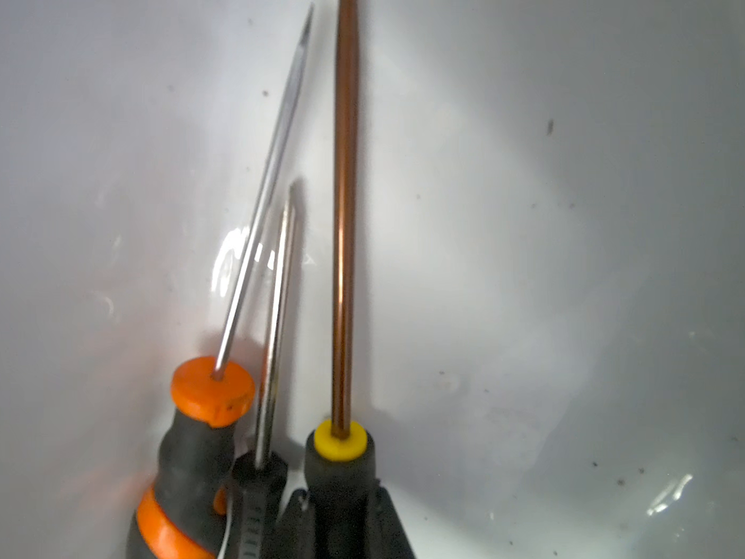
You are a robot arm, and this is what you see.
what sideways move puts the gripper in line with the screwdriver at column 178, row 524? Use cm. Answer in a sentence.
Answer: Seen from the wrist camera, the screwdriver at column 178, row 524 is offset from the fingertips by 4.1 cm left.
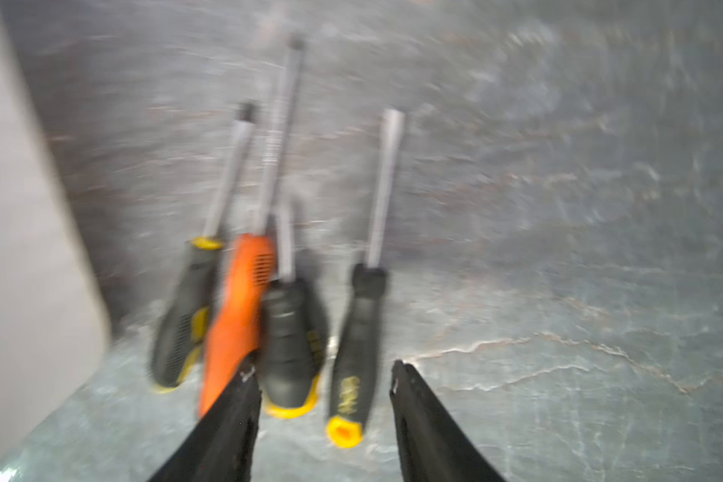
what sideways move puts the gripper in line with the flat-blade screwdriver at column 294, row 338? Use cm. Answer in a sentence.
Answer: Seen from the wrist camera, the flat-blade screwdriver at column 294, row 338 is offset from the fingertips by 1.5 cm left.
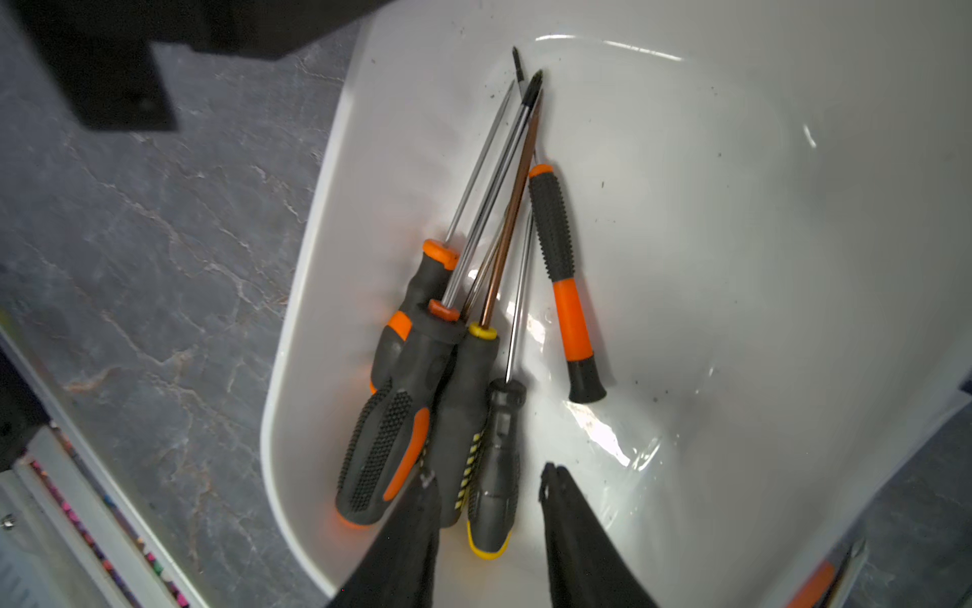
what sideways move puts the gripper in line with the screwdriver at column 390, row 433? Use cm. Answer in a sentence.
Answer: Seen from the wrist camera, the screwdriver at column 390, row 433 is offset from the fingertips by 4.1 cm left.
